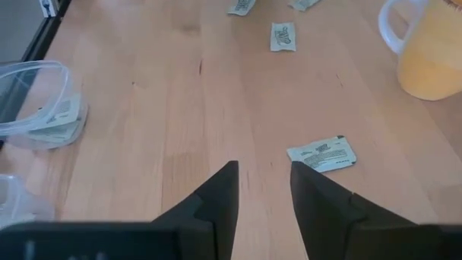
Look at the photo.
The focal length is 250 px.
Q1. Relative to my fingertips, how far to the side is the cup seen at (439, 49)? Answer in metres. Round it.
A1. right: 0.16 metres

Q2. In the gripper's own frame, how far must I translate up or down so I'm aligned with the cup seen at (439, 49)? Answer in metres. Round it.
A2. up: 0.05 metres

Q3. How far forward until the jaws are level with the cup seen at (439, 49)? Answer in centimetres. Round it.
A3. approximately 13 centimetres

